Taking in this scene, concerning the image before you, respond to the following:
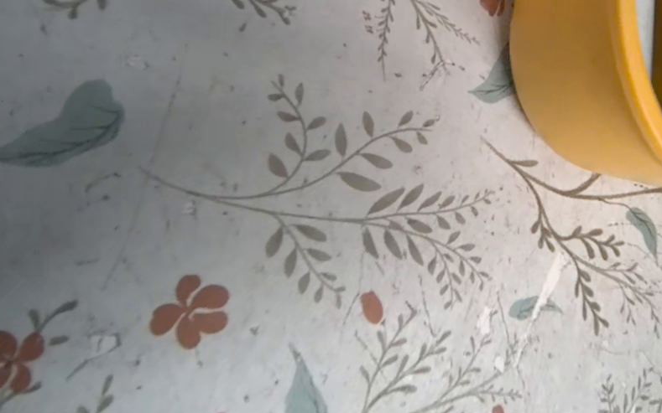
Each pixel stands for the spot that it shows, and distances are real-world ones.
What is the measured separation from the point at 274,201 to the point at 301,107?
25mm

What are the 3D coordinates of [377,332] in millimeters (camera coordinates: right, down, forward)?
(15, 34, 171)

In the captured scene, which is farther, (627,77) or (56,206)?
(56,206)

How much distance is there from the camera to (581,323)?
19.8 cm

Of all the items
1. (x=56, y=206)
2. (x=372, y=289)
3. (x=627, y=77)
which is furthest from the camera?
(x=372, y=289)

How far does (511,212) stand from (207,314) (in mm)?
98

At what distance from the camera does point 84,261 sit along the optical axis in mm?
147

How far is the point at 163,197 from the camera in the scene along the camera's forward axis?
0.15m

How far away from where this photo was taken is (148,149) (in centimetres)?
15.0

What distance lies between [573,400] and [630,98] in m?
0.12

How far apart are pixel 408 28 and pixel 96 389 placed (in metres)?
0.12

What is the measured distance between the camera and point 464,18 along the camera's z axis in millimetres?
179

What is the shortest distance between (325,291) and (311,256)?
0.033 feet

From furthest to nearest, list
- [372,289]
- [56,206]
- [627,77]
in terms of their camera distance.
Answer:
[372,289]
[56,206]
[627,77]

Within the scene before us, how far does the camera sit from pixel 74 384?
0.483 feet

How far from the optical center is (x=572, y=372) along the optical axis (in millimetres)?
197

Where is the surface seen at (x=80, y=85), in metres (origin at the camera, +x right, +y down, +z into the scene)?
(-0.054, -0.027, 0.145)

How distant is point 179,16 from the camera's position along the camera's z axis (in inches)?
5.94

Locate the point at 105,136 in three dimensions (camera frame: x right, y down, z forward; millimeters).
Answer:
(-50, -16, 147)

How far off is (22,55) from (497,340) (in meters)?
0.15

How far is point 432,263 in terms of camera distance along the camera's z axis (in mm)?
177

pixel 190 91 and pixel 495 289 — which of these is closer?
pixel 190 91

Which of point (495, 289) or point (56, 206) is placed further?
point (495, 289)
